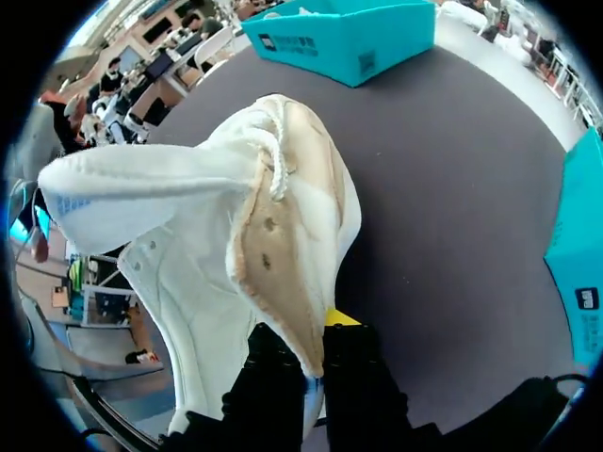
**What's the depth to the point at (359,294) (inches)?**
8.0 inches.

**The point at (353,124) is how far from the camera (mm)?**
Depth: 252 millimeters.

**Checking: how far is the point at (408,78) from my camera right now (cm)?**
Maybe 24.8 centimeters.

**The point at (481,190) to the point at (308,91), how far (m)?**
They're about 0.320 meters apart.

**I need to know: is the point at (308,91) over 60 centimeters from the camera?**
no

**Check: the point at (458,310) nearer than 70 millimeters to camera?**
no

